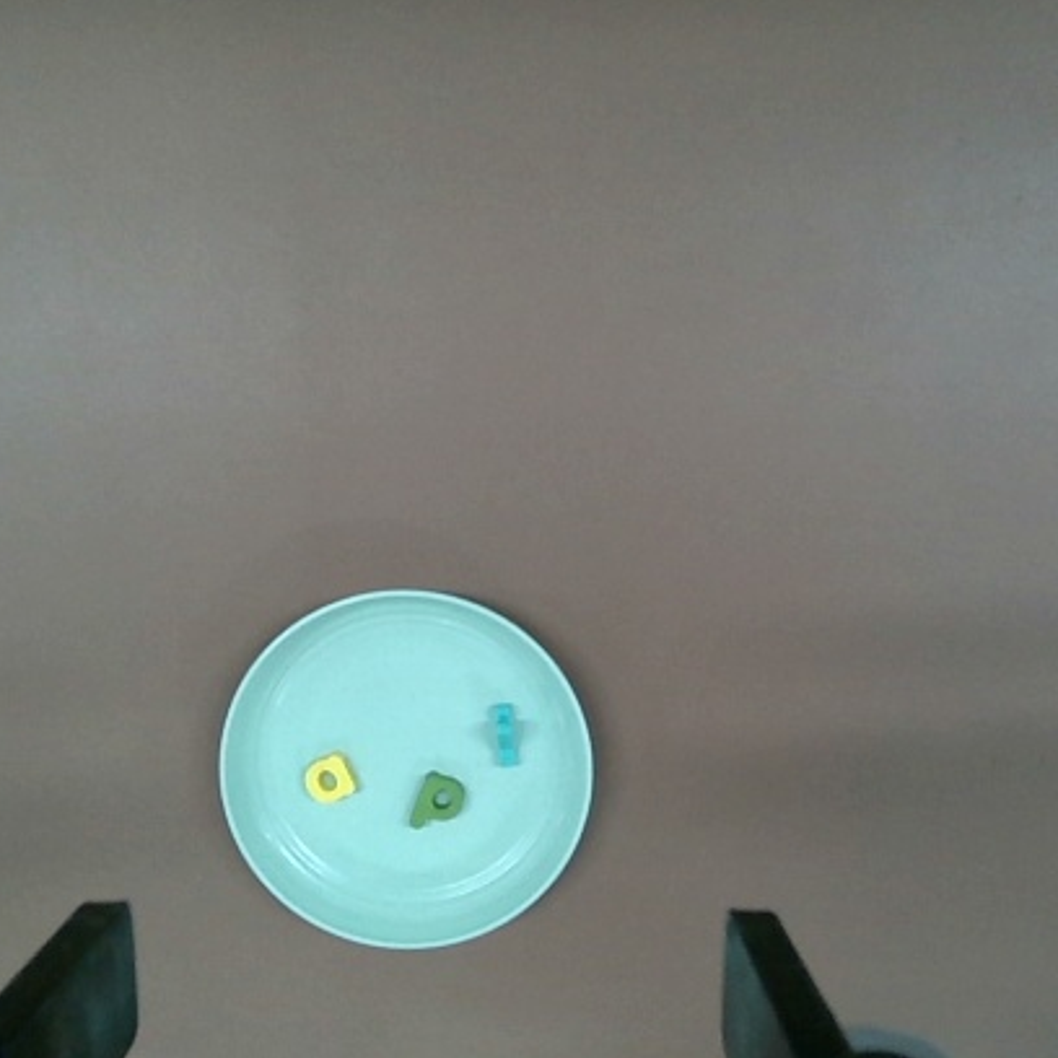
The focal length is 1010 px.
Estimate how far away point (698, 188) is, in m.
0.512
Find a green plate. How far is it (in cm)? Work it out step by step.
Location: (385, 680)
Edges: (221, 770), (589, 770)
Span in the image = 589 - 221 = 368 px
True span ~ 19.8 cm
Distance = focal length * true span / span in the image = 1010 * 19.8 / 368 = 54.3 cm
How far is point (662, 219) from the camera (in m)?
0.515
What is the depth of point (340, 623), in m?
0.535
